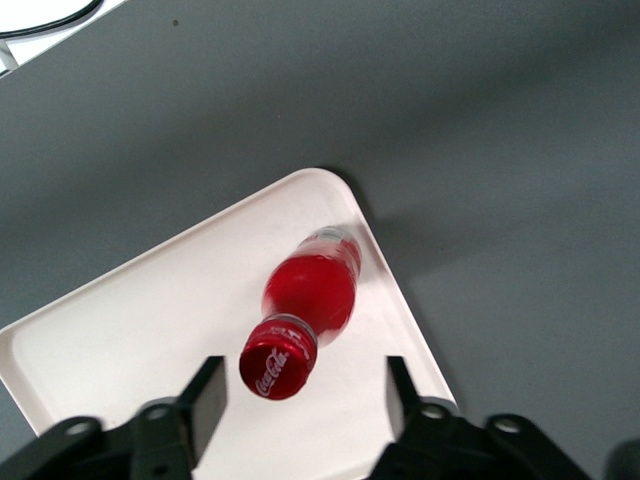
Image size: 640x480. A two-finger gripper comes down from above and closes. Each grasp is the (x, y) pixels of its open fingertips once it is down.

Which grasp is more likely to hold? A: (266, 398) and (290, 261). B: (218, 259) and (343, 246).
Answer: A

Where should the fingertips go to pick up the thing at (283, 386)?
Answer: [[237, 311], [339, 356]]

